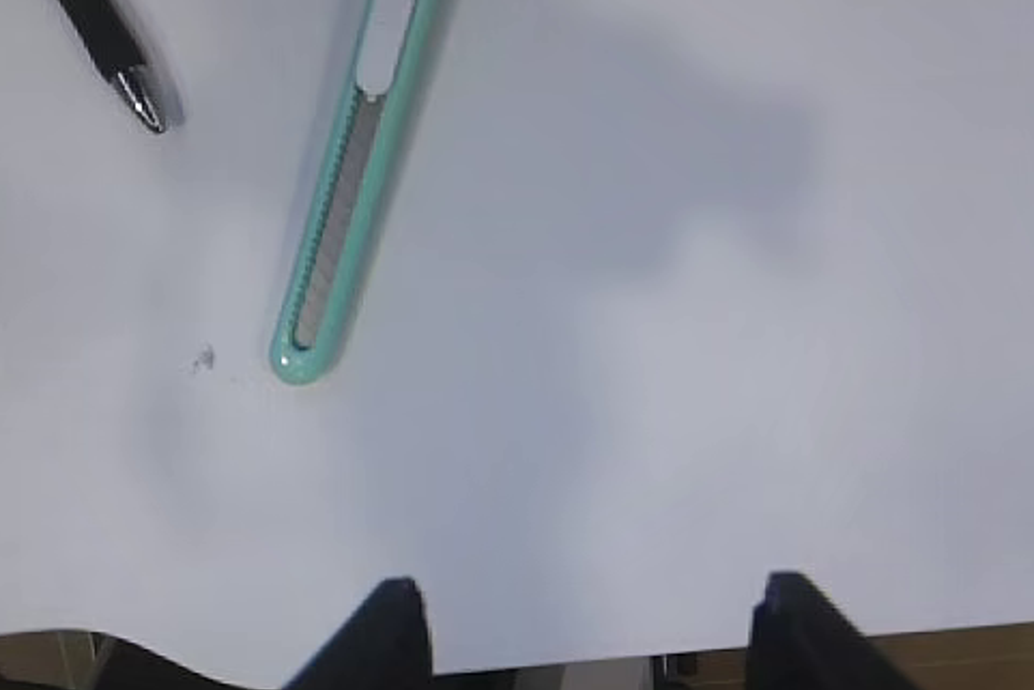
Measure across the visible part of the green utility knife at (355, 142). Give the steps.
Physical span ~ 1.7 cm
Opposite edges: (330, 136), (399, 154)
Span in the image = sqrt((399 - 330)**2 + (154 - 136)**2) = 71 px
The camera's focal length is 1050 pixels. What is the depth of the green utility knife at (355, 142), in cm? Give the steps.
Depth = focal length * physical span / span in the image = 1050 * 1.7 / 71 = 25.1 cm
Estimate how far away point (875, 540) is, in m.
0.284
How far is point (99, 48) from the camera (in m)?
0.264
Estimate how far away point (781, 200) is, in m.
0.269
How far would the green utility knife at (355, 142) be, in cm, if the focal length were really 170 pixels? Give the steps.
Depth = focal length * physical span / span in the image = 170 * 1.7 / 71 = 4.1 cm
